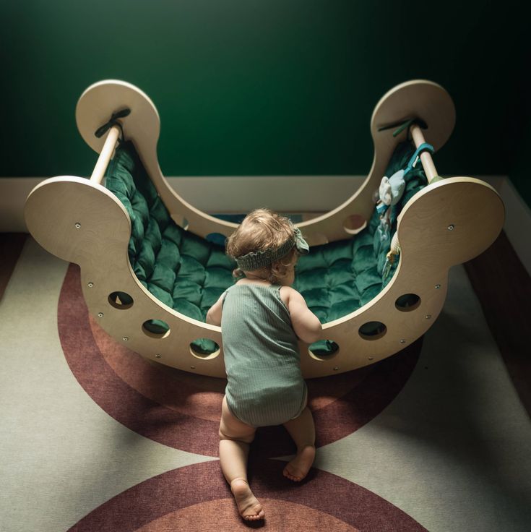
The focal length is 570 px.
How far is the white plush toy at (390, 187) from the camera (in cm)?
161.2
